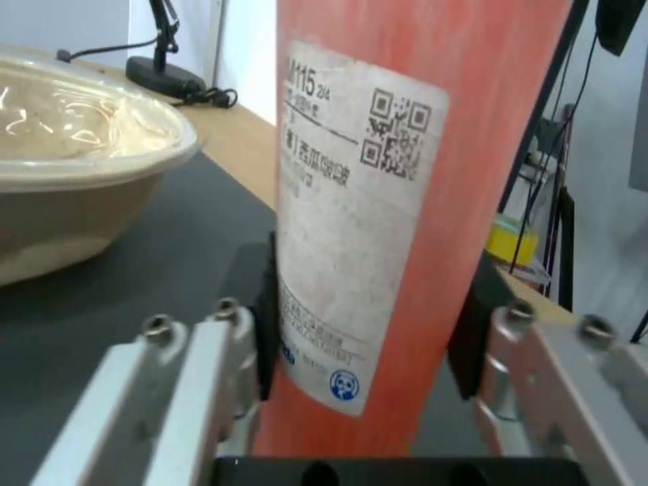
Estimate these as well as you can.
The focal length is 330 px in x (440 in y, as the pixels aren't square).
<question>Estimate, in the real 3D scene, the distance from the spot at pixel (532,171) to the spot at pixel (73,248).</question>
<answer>163.5 centimetres</answer>
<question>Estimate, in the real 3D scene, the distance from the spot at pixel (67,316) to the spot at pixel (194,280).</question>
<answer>7.7 centimetres</answer>
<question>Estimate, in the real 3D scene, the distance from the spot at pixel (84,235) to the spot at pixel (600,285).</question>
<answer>268.8 centimetres</answer>
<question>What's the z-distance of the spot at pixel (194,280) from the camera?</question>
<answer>24.3 centimetres</answer>
